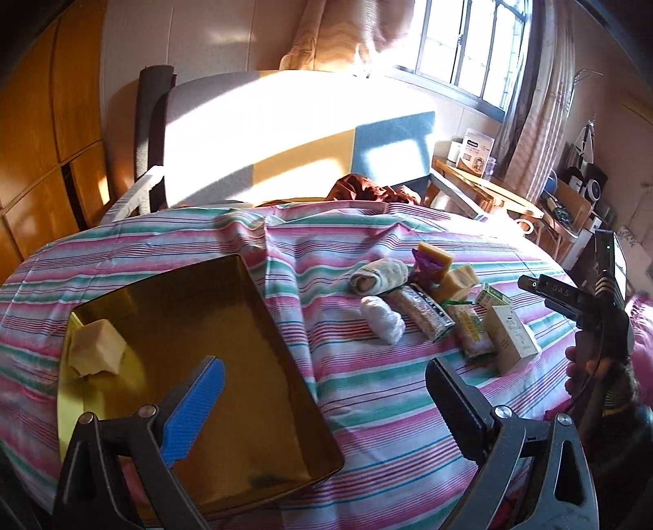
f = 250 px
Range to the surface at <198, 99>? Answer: roughly 661 millimeters
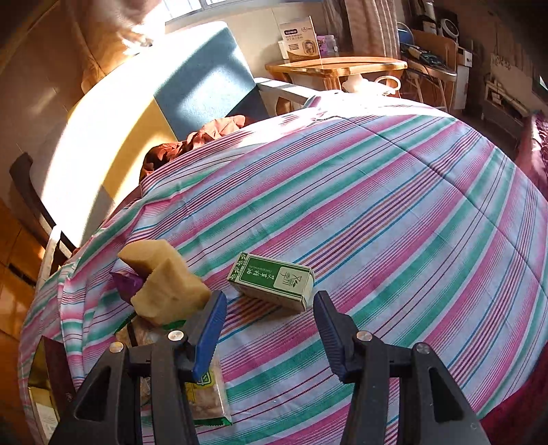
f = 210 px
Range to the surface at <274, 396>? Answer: roughly 140 millimeters
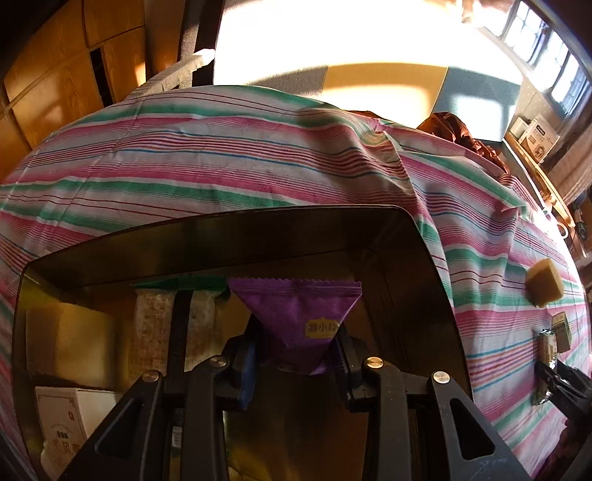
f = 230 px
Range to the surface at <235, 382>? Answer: roughly 69 millimeters
